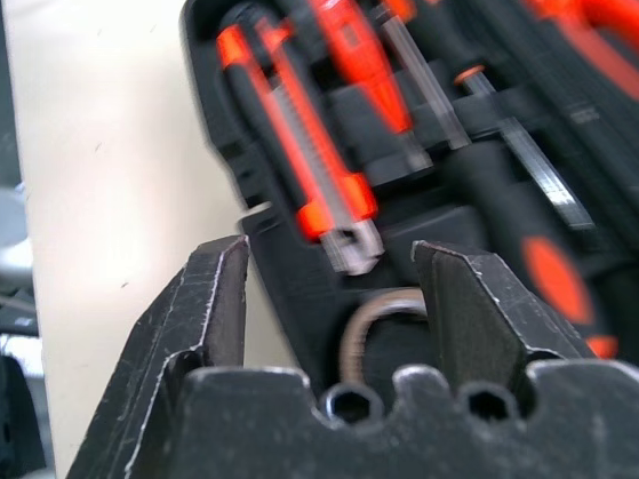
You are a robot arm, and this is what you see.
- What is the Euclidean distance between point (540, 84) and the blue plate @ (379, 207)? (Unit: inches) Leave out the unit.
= Not found.
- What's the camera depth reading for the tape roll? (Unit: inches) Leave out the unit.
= 6.0
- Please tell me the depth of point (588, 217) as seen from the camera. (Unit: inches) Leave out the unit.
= 6.9
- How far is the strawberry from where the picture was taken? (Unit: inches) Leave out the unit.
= No strawberry in this image.
